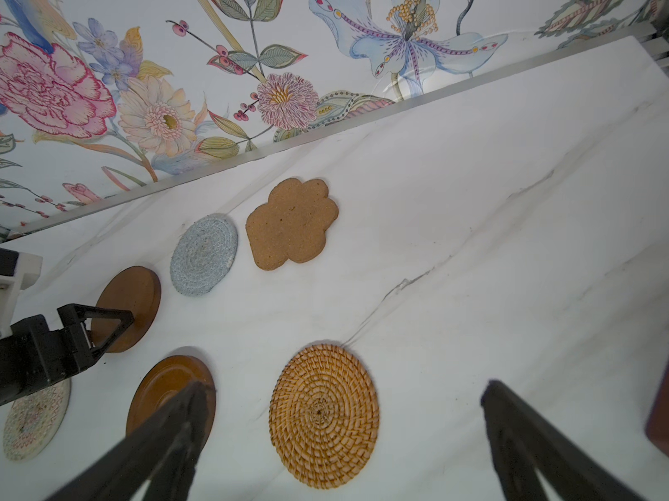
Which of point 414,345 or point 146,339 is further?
point 146,339

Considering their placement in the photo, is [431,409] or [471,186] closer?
[431,409]

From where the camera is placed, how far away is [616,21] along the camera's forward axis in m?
0.32

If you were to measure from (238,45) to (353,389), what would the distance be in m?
0.38

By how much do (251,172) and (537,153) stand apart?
361 millimetres

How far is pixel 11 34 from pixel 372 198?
17.48 inches

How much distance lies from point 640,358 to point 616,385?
27 millimetres

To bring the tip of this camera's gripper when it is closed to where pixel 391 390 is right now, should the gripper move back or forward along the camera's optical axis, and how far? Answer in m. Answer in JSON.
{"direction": "forward", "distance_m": 0.157}

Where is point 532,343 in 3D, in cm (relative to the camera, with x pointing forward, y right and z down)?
(23.0, 16.4, 7.2)

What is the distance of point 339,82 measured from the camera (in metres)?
0.38

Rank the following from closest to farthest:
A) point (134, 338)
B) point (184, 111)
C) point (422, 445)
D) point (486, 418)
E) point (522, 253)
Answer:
1. point (486, 418)
2. point (422, 445)
3. point (522, 253)
4. point (134, 338)
5. point (184, 111)

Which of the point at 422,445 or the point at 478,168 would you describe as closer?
the point at 422,445

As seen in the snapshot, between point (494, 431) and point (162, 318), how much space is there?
39.2 centimetres

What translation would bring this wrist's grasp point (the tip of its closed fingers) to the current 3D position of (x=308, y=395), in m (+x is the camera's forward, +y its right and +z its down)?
(0.177, -0.028, 0.082)

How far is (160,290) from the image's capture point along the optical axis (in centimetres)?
38.9

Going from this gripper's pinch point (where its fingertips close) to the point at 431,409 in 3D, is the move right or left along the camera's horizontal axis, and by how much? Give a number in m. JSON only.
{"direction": "right", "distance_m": 0.079}

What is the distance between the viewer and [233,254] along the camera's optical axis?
1.195 feet

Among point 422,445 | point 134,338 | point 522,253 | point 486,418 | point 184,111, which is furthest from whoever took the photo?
point 184,111

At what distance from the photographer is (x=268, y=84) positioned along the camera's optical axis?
0.38 meters

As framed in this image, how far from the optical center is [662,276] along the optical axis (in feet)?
0.70

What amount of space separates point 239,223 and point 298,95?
18.7 cm

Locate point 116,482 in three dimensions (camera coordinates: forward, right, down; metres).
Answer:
(0.063, -0.046, 0.046)

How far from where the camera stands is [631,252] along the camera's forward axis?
0.23 meters

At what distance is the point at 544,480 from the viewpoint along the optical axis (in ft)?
0.23

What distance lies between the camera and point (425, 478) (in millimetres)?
224

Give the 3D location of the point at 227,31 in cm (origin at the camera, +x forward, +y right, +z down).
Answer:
(32.5, -12.5, -24.0)

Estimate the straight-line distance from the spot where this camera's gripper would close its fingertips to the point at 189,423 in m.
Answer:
0.05
